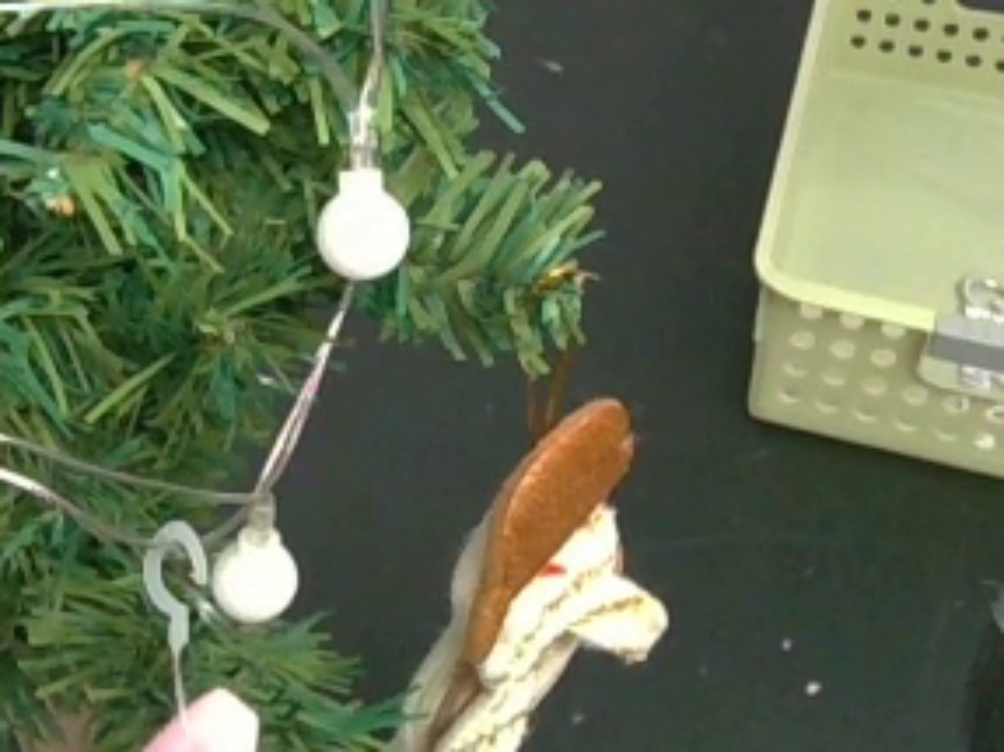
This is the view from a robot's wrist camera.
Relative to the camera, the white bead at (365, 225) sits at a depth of 22.5 centimetres.
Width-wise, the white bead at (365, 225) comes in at 1.4 centimetres.
